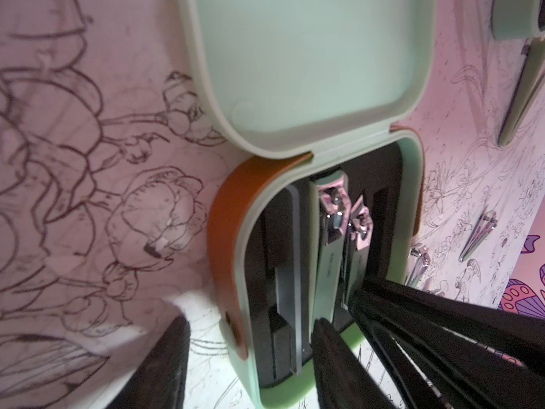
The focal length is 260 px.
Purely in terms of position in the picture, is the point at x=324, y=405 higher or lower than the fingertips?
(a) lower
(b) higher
a

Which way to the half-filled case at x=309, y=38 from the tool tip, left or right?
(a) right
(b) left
a

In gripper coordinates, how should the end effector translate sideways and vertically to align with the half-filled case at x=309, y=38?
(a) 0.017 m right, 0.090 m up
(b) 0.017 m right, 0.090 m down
a

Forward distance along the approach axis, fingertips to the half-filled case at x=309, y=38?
0.025 m

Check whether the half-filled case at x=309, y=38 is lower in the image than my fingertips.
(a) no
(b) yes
a

